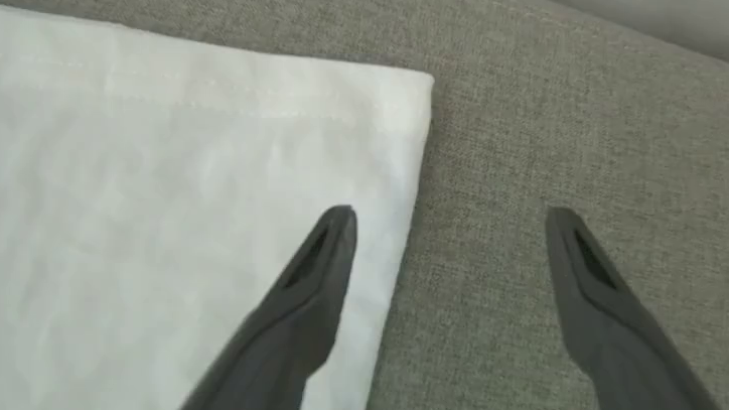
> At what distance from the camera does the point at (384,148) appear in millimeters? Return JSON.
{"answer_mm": 134}
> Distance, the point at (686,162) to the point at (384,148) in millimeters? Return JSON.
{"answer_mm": 97}
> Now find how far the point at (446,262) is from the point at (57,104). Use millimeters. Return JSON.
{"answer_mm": 108}
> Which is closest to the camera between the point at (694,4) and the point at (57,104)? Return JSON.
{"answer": "point at (57,104)"}
